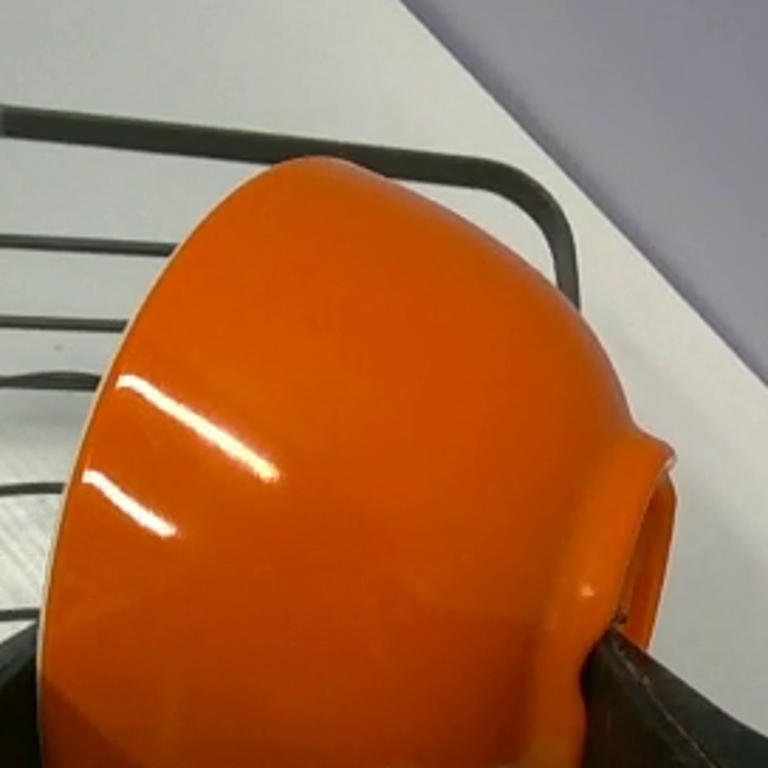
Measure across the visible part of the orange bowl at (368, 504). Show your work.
Physical size ≈ 6.2 cm
Edge pixels: (77, 469), (577, 678)
Apparent size = √((577 - 77)² + (678 - 469)²) = 542 px
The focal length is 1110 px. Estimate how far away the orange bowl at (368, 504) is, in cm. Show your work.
Depth = focal length × physical size / apparent size = 1110 × 6.2 / 542 = 12.7 cm
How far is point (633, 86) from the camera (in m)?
0.325
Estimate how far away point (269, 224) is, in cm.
13.2
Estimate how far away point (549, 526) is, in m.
0.129
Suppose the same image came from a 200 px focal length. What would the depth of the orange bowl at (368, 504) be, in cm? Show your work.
Depth = focal length × physical size / apparent size = 200 × 6.2 / 542 = 2.3 cm
